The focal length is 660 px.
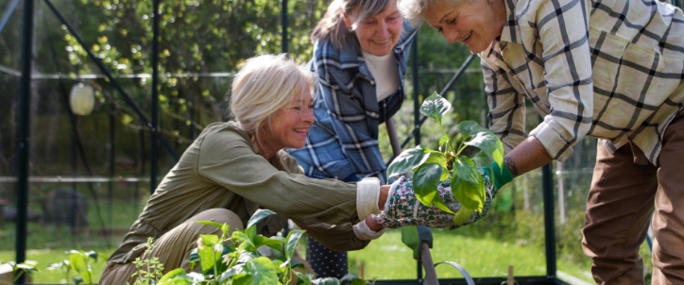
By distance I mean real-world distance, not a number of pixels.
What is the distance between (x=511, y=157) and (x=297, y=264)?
21.8 inches

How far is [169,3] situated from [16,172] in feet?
4.35

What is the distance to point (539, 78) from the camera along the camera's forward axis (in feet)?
5.71

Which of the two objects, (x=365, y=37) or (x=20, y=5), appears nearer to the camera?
(x=365, y=37)

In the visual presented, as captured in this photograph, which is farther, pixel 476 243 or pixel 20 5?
pixel 476 243

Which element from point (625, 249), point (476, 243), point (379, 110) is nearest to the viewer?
point (625, 249)

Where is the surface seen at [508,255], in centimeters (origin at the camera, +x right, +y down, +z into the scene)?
(103, 69, 410)

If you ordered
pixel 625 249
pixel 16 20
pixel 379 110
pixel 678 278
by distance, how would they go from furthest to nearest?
pixel 16 20
pixel 379 110
pixel 625 249
pixel 678 278

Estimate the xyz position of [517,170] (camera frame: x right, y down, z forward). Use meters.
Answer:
(0.40, 0.06, 1.52)

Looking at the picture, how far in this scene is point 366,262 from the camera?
15.7 feet

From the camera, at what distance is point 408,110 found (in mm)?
5910

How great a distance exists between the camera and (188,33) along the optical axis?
3.94 m

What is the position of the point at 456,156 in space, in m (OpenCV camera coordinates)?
(0.25, 0.03, 1.45)

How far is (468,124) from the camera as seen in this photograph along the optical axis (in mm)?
1406

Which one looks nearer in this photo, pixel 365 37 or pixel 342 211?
pixel 342 211

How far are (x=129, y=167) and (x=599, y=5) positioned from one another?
2.86 metres

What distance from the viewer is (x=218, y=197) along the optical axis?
6.23 feet

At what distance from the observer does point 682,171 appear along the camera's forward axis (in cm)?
158

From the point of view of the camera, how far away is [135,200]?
3743mm

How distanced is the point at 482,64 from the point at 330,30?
22.7 inches

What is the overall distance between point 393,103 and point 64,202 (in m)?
2.16

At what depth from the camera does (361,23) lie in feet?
7.22

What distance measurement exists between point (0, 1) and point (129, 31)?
0.76 meters
